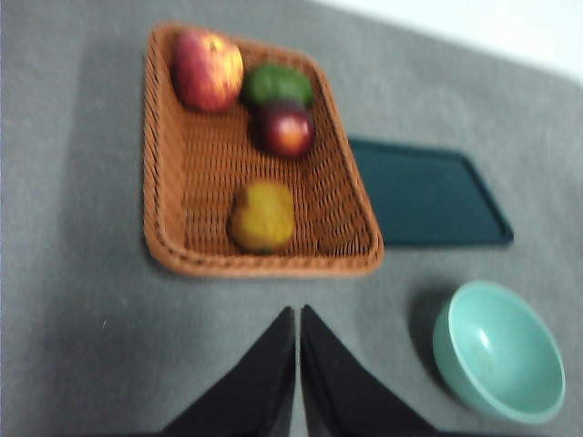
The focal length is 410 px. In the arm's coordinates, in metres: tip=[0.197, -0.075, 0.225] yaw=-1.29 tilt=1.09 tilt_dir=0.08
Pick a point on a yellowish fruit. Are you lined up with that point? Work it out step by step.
Yellowish fruit: at (261, 216)
Going straight down, the gripper lands: below the picture
Gap right in the picture ≈ 0.021 m
Gap up in the picture ≈ 0.163 m
Picture right, in the arm's axes = (cos(yaw), sin(yaw)) = (cos(-1.29), sin(-1.29)) = (0.277, -0.961)
Picture up, in the arm's axes = (-sin(yaw), cos(yaw)) = (0.961, 0.277)
Move = gap right * picture right + gap up * picture up = 0.021 * (0.277, -0.961) + 0.163 * (0.961, 0.277) = (0.162, 0.025) m
Target = tip + move = (0.197, -0.075) + (0.162, 0.025) = (0.359, -0.050) m
Length of the move = sqrt(0.162^2 + 0.025^2) = 0.164 m
Lined up (within 0.02 m)? 0.164 >= 0.02, so no
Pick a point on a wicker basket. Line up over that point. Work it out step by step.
Wicker basket: at (173, 182)
Going straight down, the gripper lands: below the picture
Gap right in the picture ≈ -0.054 m
Gap up in the picture ≈ 0.193 m
Picture right, in the arm's axes = (cos(yaw), sin(yaw)) = (cos(-1.29), sin(-1.29)) = (0.277, -0.961)
Picture up, in the arm's axes = (-sin(yaw), cos(yaw)) = (0.961, 0.277)
Move = gap right * picture right + gap up * picture up = -0.054 * (0.277, -0.961) + 0.193 * (0.961, 0.277) = (0.171, 0.105) m
Target = tip + move = (0.197, -0.075) + (0.171, 0.105) = (0.368, 0.030) m
Length of the move = sqrt(0.171^2 + 0.105^2) = 0.201 m
Lined up before the move (within 0.02 m)? 0.201 >= 0.02, so no
